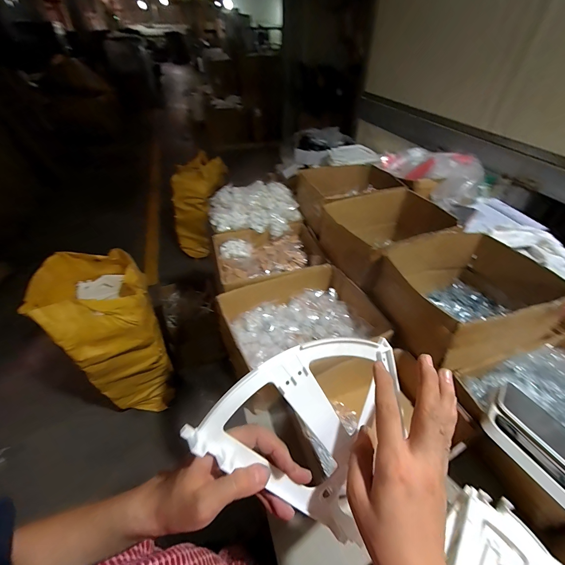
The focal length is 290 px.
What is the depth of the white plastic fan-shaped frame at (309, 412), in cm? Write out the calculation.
Edges: (181, 435), (391, 348)
Physical span ≈ 24.0 cm
Apparent span = √((391 - 181)² + (435 - 348)²) = 227 px
Depth = focal length · physical span / apparent span = 290 · 24.0 / 227 = 30.7 cm
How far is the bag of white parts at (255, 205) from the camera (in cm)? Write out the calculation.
Edges: (208, 210), (301, 214)
Physical span ≈ 31.9 cm
Apparent span = √((301 - 208)² + (214 - 210)²) = 93 px
Depth = focal length · physical span / apparent span = 290 · 31.9 / 93 = 99.5 cm
